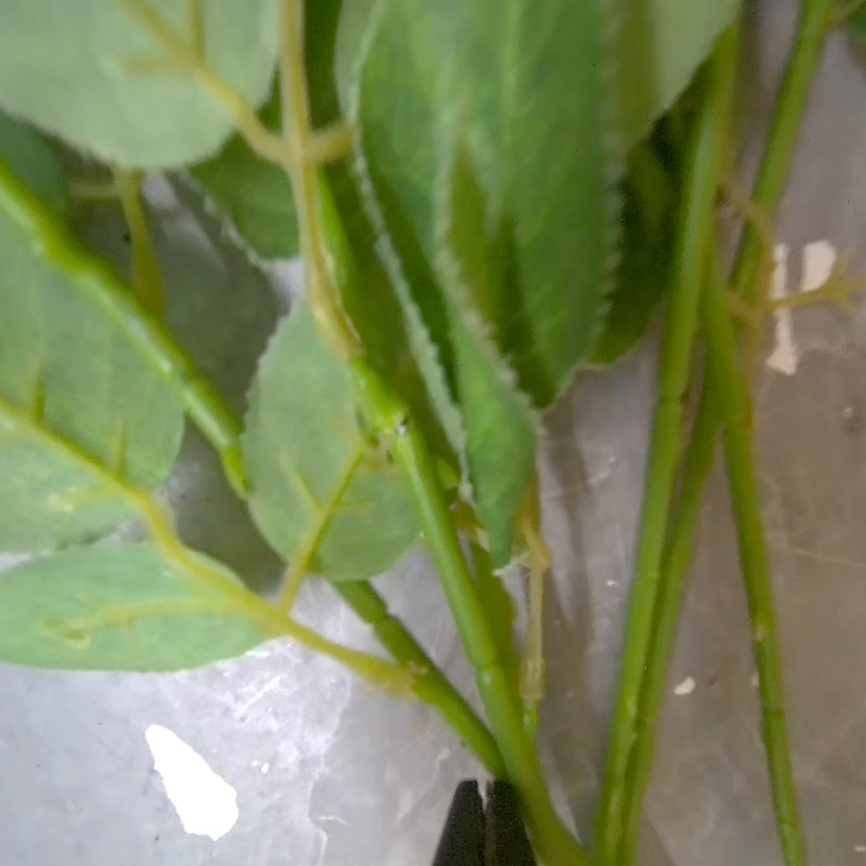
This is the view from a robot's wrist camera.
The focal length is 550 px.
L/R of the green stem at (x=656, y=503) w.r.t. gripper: Right
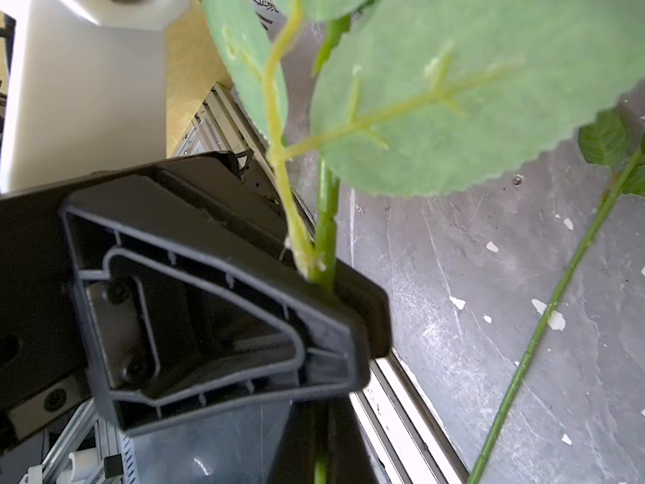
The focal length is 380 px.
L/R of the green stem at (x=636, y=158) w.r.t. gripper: Right
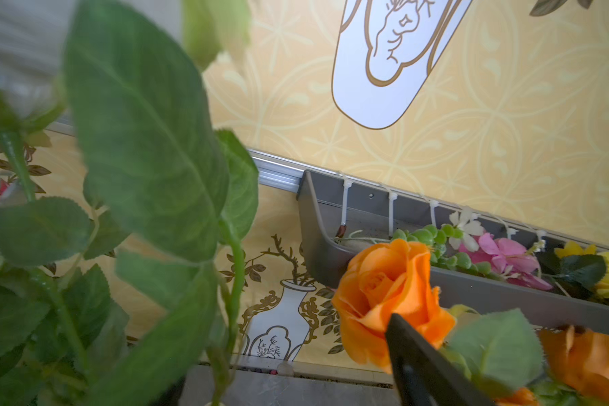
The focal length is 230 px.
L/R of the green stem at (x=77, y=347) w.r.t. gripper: Left
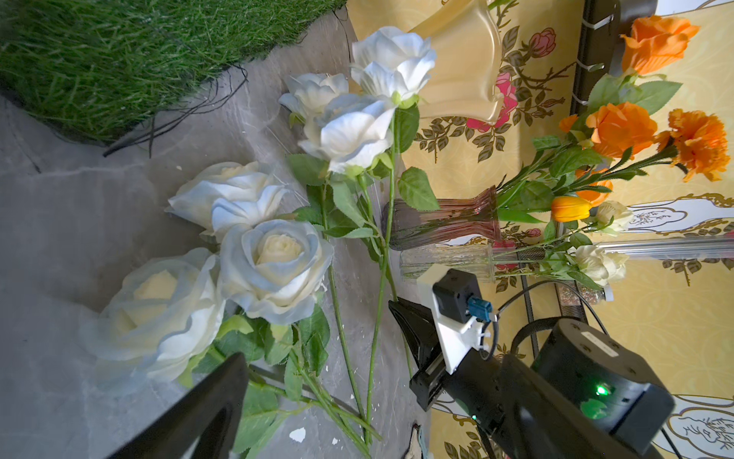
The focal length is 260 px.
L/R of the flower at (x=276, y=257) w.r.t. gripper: Left
